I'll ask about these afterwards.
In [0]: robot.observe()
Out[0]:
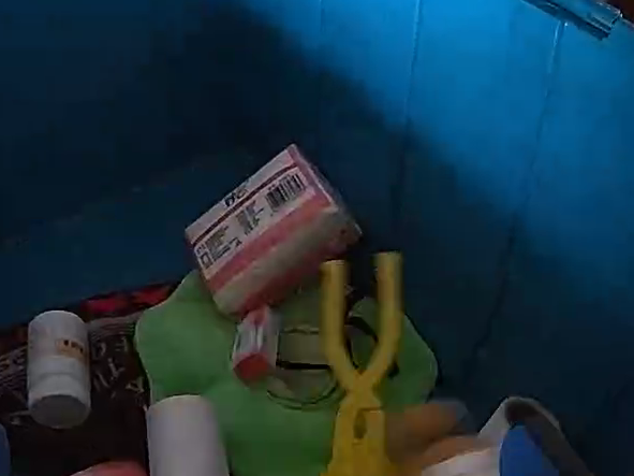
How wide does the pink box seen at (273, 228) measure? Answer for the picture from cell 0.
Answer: 114 millimeters.
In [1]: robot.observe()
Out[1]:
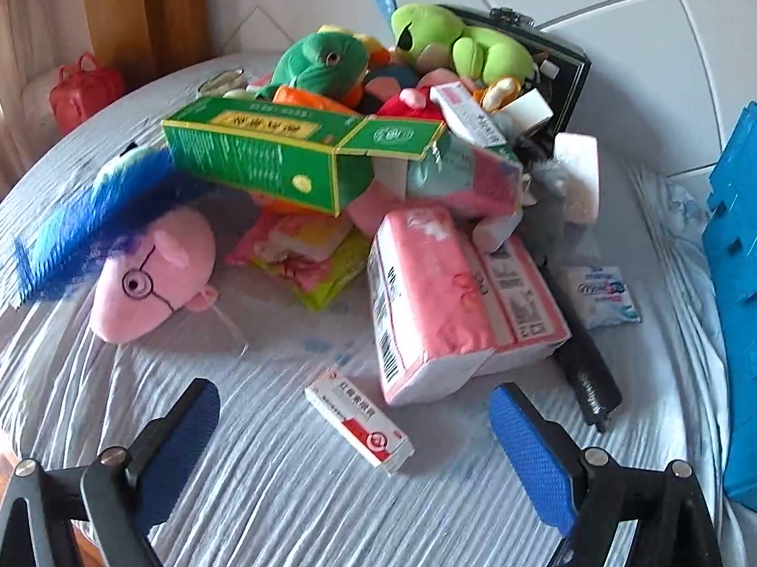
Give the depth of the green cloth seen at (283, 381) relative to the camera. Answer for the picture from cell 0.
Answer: 429 millimeters.
